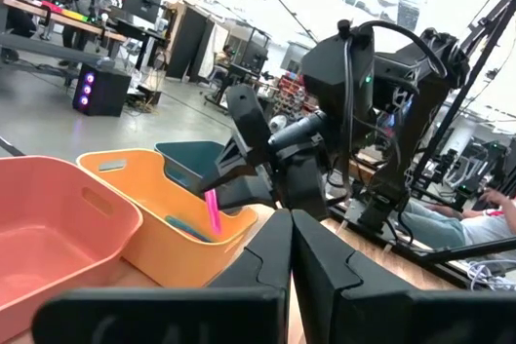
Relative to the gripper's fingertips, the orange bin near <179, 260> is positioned ten centimetres left, thirteen centimetres down and seventeen centimetres forward.
